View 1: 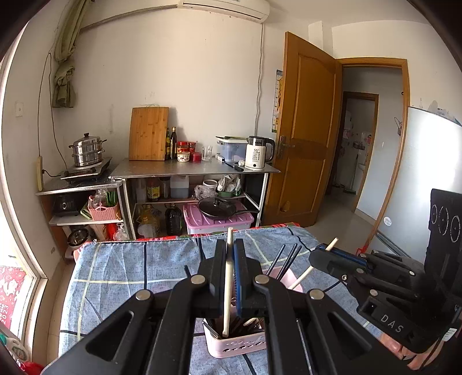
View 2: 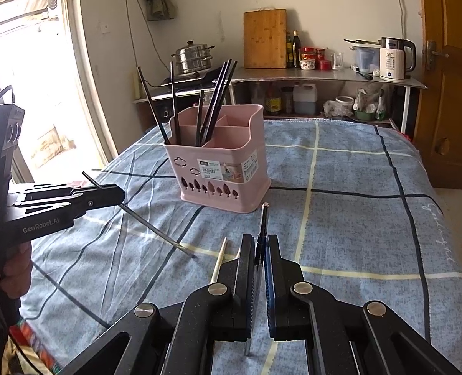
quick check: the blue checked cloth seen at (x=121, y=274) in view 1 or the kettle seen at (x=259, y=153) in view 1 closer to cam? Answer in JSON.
{"value": "blue checked cloth"}
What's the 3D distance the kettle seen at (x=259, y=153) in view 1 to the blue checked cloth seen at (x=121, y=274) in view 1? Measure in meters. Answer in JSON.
{"value_m": 1.11}
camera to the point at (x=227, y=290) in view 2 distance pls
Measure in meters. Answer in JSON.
{"value_m": 0.08}
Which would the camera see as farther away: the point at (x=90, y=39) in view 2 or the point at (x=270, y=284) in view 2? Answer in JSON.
{"value": "point at (x=90, y=39) in view 2"}
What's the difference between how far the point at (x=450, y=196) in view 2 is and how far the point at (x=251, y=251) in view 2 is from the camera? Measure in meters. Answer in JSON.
{"value_m": 0.98}
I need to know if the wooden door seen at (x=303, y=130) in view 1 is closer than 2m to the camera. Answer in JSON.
{"value": true}
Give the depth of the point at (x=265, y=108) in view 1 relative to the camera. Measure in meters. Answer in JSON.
{"value_m": 1.55}
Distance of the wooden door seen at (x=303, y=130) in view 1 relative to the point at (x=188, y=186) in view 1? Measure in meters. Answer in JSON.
{"value_m": 1.11}
